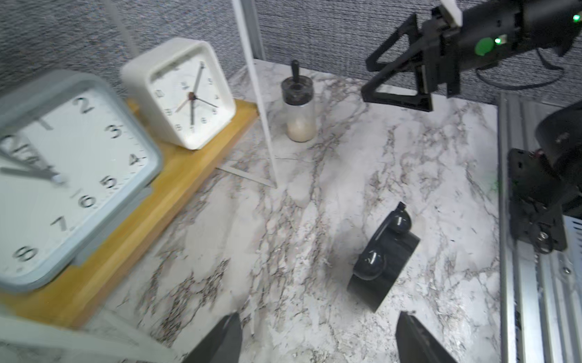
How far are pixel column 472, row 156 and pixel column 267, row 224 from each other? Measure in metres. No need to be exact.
0.42 m.

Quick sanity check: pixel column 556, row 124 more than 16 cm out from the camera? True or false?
True.

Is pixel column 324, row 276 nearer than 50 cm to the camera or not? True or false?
True.

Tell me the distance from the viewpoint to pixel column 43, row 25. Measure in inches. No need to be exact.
17 in.

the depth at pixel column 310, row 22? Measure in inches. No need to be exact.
27 in.

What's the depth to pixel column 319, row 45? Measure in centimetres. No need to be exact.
71 cm.

